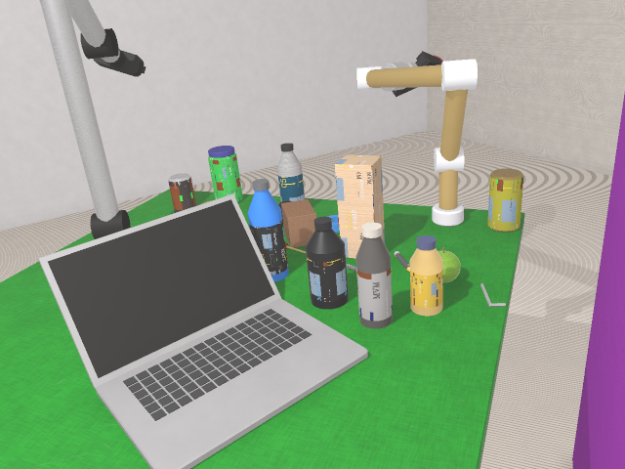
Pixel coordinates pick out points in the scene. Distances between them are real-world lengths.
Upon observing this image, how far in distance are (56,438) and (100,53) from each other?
2.665 ft

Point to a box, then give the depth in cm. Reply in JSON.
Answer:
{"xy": [358, 197], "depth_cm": 103.9}

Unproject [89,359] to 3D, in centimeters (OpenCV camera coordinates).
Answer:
(-32.2, 17.9, 78.3)

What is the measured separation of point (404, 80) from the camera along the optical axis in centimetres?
111.3

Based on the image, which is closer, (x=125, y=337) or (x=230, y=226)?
(x=125, y=337)

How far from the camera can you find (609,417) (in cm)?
86.4

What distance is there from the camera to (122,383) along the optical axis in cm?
77.9

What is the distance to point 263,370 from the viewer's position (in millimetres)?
777

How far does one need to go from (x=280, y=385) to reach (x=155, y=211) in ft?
2.787

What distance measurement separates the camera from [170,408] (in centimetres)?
72.0

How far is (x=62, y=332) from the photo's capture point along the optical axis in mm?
941

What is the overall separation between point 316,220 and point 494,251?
1.299 ft

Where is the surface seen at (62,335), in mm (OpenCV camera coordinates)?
(-430, 174, 933)

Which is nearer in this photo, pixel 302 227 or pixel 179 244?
pixel 179 244

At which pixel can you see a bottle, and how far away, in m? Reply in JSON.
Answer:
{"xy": [326, 267], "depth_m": 0.900}

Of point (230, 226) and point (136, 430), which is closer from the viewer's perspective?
point (136, 430)

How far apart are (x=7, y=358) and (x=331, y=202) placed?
2.632 ft

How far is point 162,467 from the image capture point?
63.1 cm

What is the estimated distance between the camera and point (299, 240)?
1167mm
